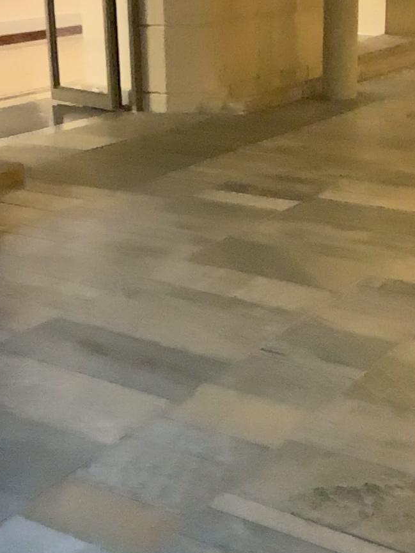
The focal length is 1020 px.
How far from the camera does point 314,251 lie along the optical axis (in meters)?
3.43

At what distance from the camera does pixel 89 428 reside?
7.41ft

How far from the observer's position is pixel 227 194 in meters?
4.15

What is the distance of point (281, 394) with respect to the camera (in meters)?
2.40

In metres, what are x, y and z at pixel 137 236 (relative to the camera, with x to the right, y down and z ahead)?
(-0.25, -0.14, 3.60)

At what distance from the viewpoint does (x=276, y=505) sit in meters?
1.95

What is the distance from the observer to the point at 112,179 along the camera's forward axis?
172 inches

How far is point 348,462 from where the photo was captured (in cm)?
210

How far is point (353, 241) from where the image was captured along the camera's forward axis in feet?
11.5

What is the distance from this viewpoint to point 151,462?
2.11 m
